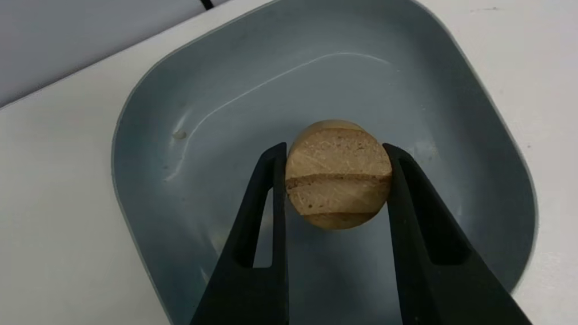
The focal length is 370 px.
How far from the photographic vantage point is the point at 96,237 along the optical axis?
6.52 inches

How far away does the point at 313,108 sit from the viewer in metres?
0.156

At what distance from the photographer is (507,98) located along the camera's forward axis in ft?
0.520

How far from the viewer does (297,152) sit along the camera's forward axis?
0.106 meters

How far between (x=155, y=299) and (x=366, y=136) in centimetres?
11.7

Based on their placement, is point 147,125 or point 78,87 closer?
point 147,125

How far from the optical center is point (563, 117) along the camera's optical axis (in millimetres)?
155

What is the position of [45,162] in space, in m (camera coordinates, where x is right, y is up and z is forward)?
(-0.112, 0.000, 0.172)

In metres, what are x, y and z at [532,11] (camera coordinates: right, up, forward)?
(0.111, 0.069, 0.163)

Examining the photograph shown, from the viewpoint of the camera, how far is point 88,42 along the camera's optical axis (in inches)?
6.39

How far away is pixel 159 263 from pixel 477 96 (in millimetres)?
135

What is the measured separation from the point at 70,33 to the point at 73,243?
0.090 meters

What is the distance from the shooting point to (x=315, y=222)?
0.109m

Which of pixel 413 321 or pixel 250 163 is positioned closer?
pixel 413 321

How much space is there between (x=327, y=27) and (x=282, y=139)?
5.0 centimetres

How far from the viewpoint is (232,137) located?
0.158 metres

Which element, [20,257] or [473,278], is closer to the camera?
[473,278]
